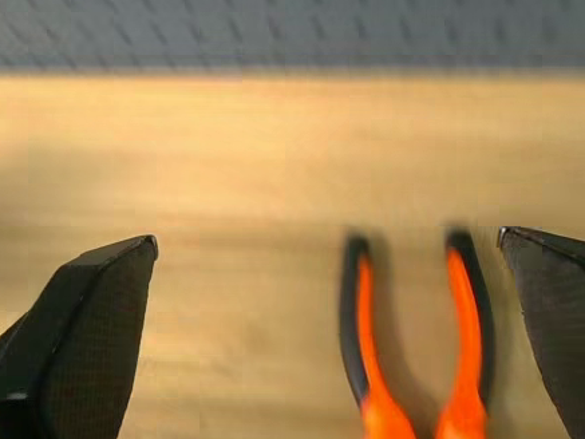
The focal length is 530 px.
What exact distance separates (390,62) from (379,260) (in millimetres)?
126

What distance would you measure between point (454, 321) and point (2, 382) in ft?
0.68

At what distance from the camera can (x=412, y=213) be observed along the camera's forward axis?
269mm

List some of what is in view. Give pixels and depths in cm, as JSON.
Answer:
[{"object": "worktop", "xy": [125, 217], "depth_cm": 29.1}, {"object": "pliers", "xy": [390, 435], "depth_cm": 19.9}]

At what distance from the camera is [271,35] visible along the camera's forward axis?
1.007 ft

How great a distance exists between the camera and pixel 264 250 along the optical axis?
0.885ft

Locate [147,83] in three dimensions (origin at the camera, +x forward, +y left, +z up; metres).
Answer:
(0.349, 0.098, 0.092)

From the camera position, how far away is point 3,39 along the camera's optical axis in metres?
0.34

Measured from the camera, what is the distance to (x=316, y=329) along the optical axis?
24.5cm

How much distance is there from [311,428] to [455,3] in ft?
0.72

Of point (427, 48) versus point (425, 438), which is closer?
point (425, 438)

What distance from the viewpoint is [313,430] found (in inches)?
8.82

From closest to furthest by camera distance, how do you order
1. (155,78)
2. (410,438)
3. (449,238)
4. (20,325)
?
(20,325), (410,438), (449,238), (155,78)

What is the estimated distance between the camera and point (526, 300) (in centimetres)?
9.9

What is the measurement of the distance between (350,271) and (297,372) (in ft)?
0.17

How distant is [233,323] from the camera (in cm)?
25.2

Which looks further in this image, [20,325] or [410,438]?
[410,438]

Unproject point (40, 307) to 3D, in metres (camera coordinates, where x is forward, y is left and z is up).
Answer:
(0.071, 0.035, -0.012)
